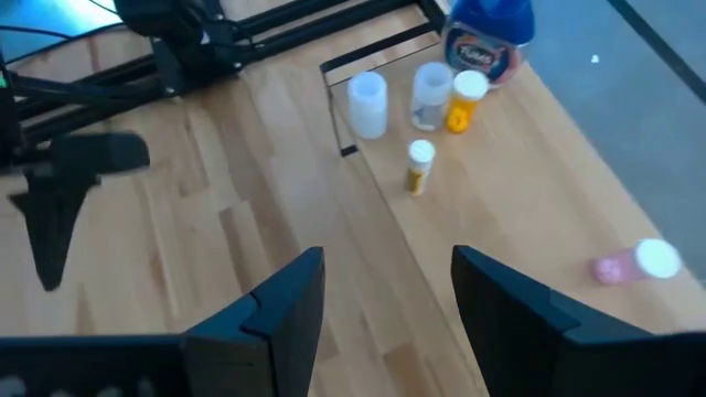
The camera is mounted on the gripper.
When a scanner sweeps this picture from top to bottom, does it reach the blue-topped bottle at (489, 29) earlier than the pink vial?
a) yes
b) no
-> a
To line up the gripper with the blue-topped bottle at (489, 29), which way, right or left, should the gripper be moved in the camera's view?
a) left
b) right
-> b
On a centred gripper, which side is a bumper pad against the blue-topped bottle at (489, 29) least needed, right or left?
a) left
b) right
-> a
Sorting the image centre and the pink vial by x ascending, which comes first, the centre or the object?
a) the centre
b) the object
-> a
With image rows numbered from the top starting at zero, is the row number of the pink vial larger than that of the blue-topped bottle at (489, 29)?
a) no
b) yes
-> b
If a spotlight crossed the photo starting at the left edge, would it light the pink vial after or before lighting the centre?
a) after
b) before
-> a
